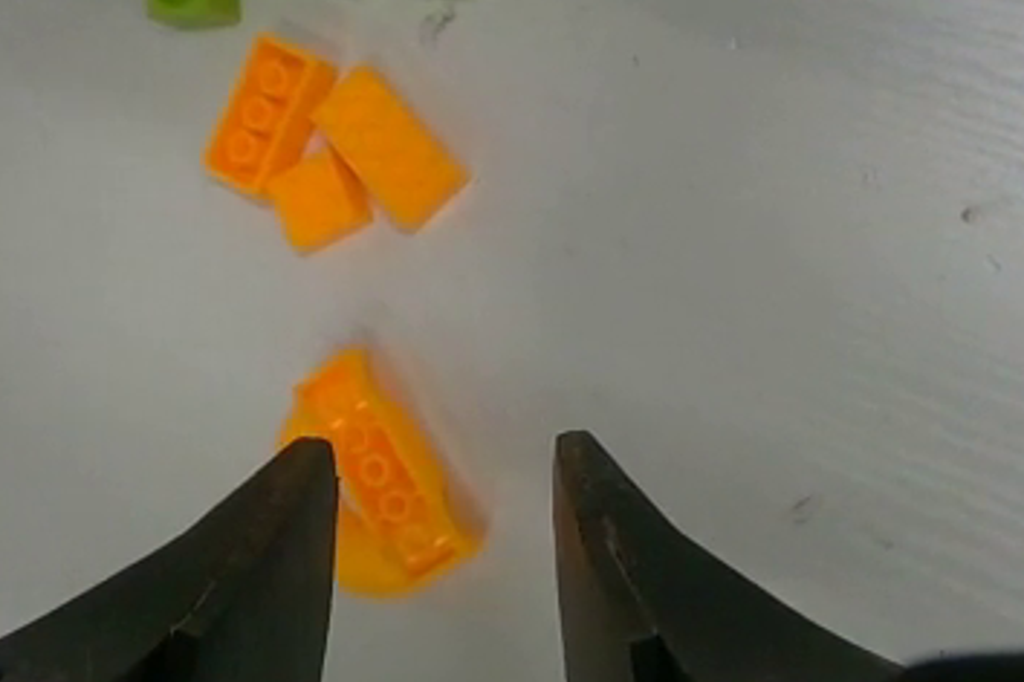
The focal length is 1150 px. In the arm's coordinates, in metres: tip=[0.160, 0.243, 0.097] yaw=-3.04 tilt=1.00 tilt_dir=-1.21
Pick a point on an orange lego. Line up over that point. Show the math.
Orange lego: at (371, 128)
Spot straight below the gripper: (606, 437)
Error right in the image ~ -0.045 m
Error up in the image ~ 0.062 m
Image right, in the arm's axes = (cos(yaw), sin(yaw)) = (cos(-3.04), sin(-3.04)) = (-0.995, -0.101)
Image up, in the arm's axes = (-sin(yaw), cos(yaw)) = (0.101, -0.995)
Move = error right * image right + error up * image up = -0.045 * (-0.995, -0.101) + 0.062 * (0.101, -0.995) = (0.051, -0.057) m
Target = tip + move = (0.160, 0.243) + (0.051, -0.057) = (0.211, 0.186) m
Length of the move = sqrt(0.051**2 + (-0.057)**2) = 0.076 m
Lined up before the move (within 0.02 m)? 0.076 >= 0.02, so no
